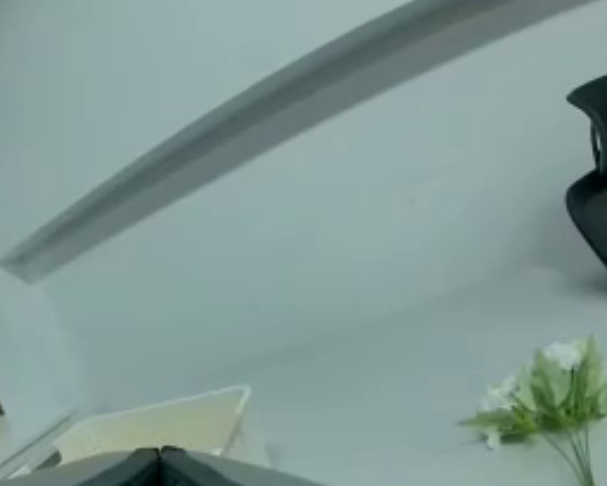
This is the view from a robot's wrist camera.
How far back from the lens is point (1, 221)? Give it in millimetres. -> Around 1146 mm.
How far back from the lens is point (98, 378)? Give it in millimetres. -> Around 1314 mm.
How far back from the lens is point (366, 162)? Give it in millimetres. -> Around 1120 mm.
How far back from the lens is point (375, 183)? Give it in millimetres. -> Around 1124 mm.
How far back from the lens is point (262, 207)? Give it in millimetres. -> Around 1166 mm.
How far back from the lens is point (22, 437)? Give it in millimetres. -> Around 941 mm.
